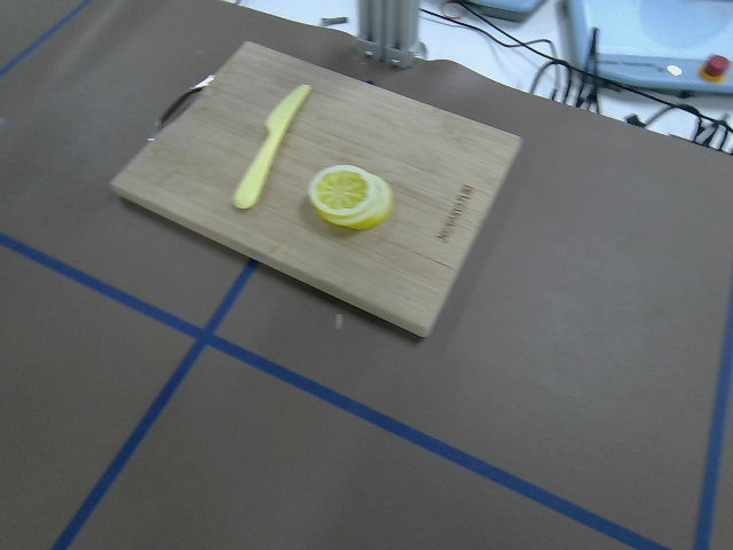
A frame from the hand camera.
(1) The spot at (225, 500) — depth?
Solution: 37.3 centimetres
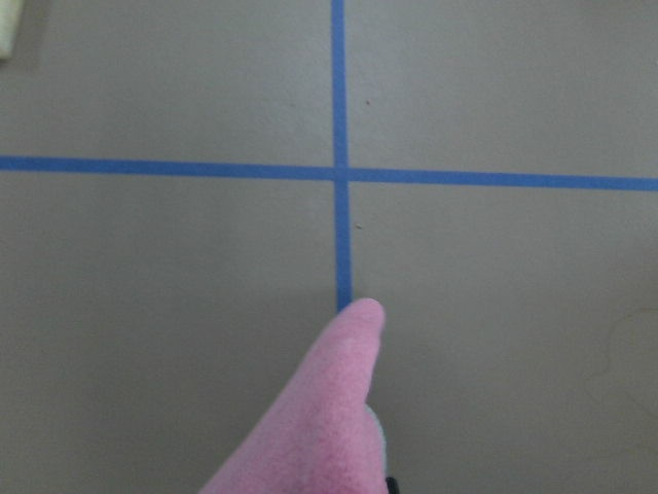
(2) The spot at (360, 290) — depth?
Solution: 30.8 centimetres
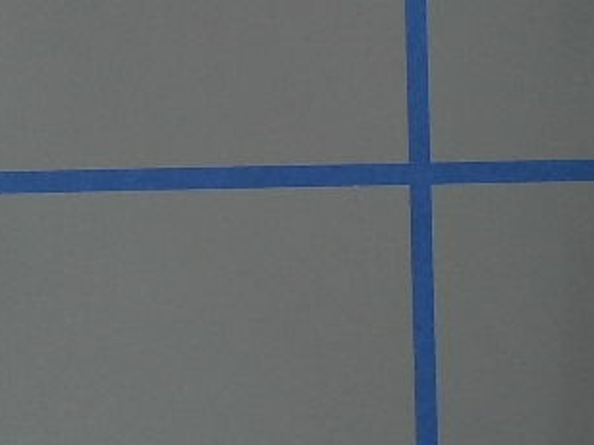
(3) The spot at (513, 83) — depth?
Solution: 41.1 centimetres
